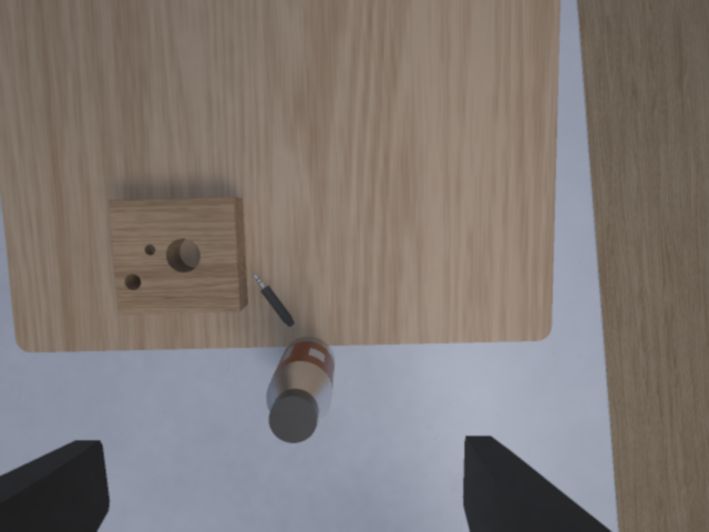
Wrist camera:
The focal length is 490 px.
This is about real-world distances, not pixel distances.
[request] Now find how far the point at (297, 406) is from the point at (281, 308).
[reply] around 0.115 m
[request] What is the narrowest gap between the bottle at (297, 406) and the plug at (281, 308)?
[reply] around 0.012 m
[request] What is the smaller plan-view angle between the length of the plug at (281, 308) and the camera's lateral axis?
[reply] around 54 deg
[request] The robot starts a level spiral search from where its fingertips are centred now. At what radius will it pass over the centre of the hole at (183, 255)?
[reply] around 0.113 m
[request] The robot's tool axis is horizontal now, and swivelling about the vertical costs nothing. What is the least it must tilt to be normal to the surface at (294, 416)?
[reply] around 90 deg
